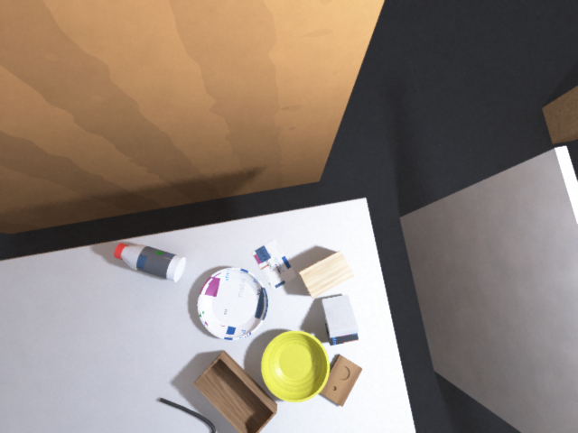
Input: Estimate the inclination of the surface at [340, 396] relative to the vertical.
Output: 90°
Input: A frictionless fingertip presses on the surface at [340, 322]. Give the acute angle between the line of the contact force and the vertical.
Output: 39°
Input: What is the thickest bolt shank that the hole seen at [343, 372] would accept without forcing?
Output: 2.5 cm
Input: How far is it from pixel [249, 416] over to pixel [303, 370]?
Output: 13.0 cm
